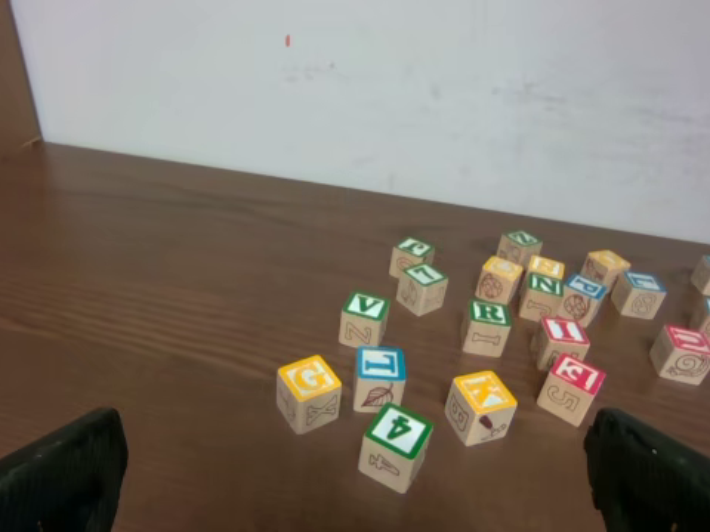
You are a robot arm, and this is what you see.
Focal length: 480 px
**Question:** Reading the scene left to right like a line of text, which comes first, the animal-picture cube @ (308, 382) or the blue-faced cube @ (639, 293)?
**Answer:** The animal-picture cube.

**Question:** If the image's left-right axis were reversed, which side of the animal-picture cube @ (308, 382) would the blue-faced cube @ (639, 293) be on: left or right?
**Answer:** Left.

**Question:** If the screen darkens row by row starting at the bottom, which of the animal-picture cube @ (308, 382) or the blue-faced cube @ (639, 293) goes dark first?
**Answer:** The animal-picture cube.

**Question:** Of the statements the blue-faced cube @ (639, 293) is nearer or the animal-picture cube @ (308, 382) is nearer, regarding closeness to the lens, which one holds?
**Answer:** The animal-picture cube is nearer.

